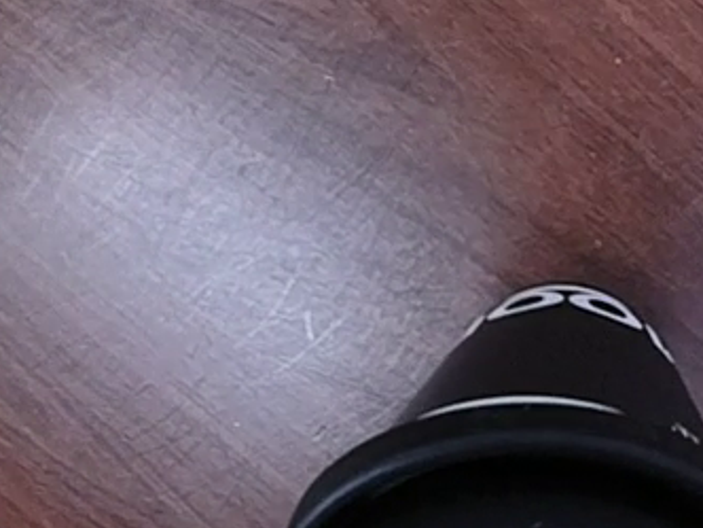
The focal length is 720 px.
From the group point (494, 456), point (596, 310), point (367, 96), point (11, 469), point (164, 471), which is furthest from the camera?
point (11, 469)

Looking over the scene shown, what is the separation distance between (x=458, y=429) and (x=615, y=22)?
12.9 cm

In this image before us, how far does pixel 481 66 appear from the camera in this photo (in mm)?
186

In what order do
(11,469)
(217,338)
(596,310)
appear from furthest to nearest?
(11,469)
(217,338)
(596,310)

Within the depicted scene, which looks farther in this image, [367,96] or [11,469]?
[11,469]

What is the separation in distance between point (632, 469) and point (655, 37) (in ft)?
0.42

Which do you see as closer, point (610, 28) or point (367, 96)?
point (610, 28)

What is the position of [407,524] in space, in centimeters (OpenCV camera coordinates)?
(0.7, 3.4, 9.0)

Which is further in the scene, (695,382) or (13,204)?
(13,204)

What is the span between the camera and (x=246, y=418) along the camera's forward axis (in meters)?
0.24

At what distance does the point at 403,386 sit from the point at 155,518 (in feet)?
0.40

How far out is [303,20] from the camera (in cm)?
19.7

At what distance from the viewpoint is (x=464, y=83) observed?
0.19 meters

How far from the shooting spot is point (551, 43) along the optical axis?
0.588ft

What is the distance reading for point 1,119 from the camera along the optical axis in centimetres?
23.6

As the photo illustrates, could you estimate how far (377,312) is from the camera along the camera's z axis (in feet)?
0.70

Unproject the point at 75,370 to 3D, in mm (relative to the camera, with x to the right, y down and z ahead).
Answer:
(-104, 38, 255)

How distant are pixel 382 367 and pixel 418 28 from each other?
0.10 metres

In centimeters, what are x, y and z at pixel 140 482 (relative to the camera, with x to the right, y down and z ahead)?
(-8.3, 8.2, 26.1)

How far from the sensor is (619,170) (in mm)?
183

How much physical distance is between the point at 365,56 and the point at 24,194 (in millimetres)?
134

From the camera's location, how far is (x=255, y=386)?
0.23m

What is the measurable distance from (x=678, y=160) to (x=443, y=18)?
0.243 ft
